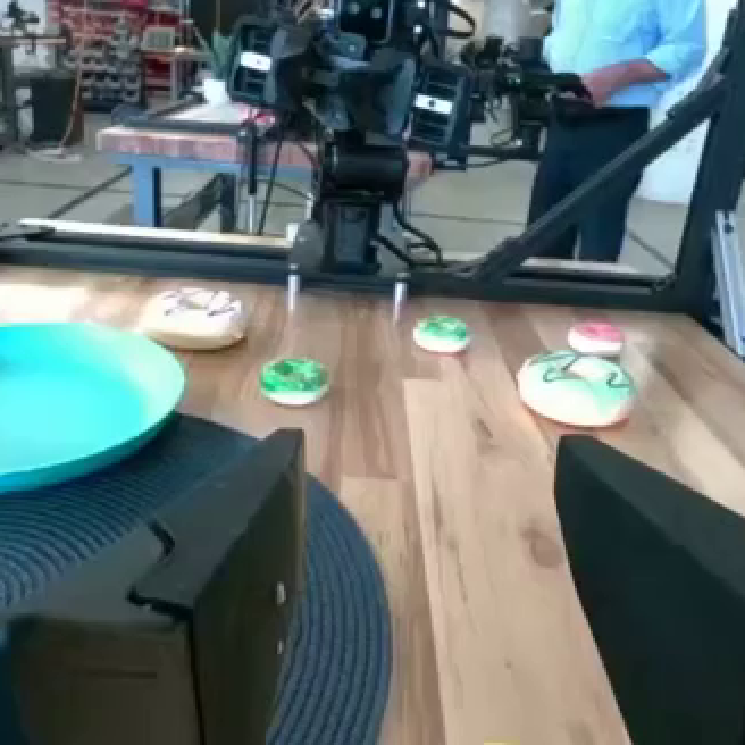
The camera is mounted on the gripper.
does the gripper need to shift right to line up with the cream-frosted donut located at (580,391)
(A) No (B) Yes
B
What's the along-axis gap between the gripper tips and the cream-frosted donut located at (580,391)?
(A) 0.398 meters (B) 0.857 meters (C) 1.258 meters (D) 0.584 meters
A
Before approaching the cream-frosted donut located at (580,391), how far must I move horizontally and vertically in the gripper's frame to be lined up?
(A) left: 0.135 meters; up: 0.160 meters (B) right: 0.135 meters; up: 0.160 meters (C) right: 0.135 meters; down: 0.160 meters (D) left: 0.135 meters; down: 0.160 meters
C
